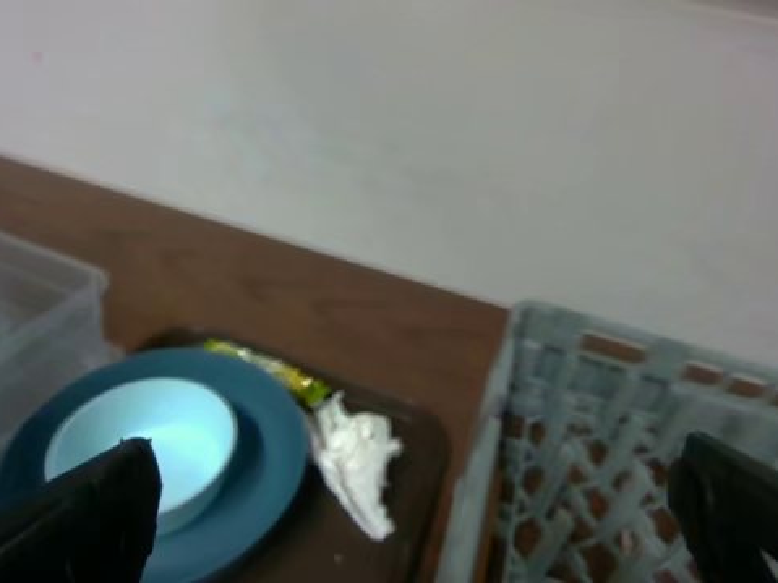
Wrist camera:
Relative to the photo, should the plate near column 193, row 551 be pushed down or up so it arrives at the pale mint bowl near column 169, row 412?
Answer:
up
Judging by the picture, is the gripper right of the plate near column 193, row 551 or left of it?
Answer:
right
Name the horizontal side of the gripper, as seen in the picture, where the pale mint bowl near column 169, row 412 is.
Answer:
left
